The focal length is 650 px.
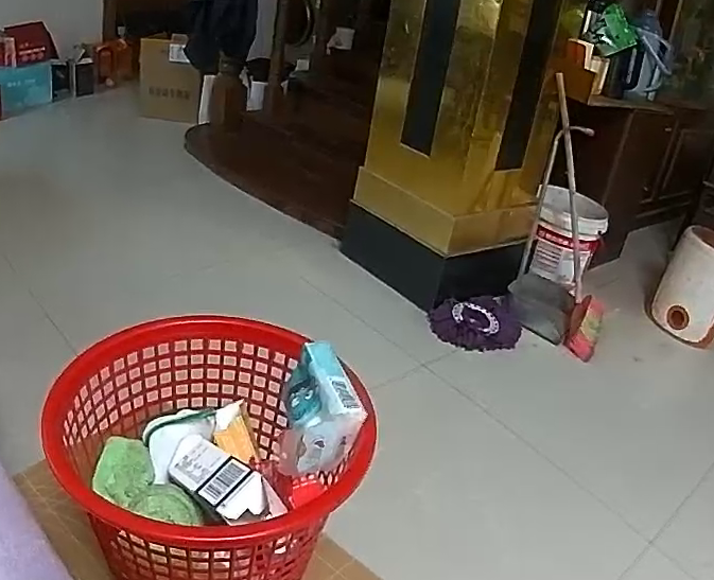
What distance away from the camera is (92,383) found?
410mm

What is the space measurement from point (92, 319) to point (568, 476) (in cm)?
139.6

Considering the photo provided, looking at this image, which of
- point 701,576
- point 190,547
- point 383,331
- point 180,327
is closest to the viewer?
point 190,547

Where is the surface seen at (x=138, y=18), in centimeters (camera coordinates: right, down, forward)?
(-153.6, -207.0, 433.1)

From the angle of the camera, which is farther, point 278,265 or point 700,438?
point 278,265

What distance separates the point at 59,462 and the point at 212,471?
0.338 feet

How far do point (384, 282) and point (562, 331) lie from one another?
0.62m

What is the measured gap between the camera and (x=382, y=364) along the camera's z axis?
1.81m

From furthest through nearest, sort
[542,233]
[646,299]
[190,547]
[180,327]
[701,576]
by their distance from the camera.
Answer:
[646,299]
[542,233]
[701,576]
[180,327]
[190,547]

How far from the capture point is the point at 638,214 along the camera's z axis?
9.329 feet

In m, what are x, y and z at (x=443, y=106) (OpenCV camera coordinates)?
(0.258, -0.555, 1.888)

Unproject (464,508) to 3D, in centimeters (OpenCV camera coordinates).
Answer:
(24.4, 48.1, 138.4)

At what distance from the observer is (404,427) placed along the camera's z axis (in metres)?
1.59

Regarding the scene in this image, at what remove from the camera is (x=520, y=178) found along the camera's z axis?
6.844ft

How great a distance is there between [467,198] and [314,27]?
71.96 inches

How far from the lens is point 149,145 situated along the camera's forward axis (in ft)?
10.51

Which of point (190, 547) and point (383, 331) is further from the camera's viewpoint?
point (383, 331)

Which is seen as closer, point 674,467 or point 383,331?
point 674,467

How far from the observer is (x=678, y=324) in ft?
7.47

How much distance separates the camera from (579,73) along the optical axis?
1.94 meters

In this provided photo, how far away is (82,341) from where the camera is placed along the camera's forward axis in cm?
171.2

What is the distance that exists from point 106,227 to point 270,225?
0.62m

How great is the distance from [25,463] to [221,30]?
220.3 centimetres
